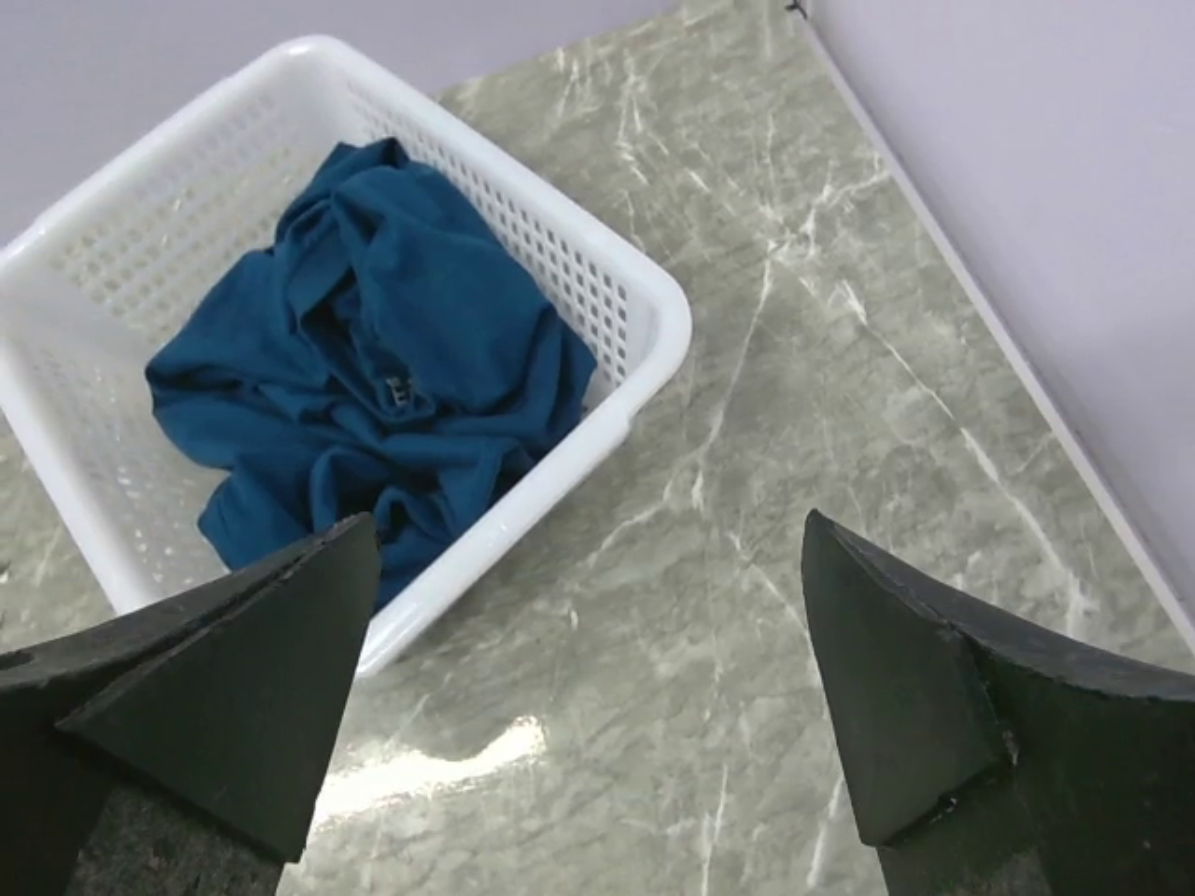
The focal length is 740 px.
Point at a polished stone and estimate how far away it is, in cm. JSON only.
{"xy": [607, 727], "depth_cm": 34.8}
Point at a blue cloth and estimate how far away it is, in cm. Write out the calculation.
Pixel: (379, 364)
Edge pixels: (202, 529), (499, 245)
Apparent size = √((499 - 202)² + (529 - 245)²) = 411 px
Real size ≈ 19.8 cm
Distance from the camera = focal length × real size / apparent size = 740 × 19.8 / 411 = 35.6 cm
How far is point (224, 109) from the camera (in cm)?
43.3
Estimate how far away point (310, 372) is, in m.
0.40
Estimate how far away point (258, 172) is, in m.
0.46
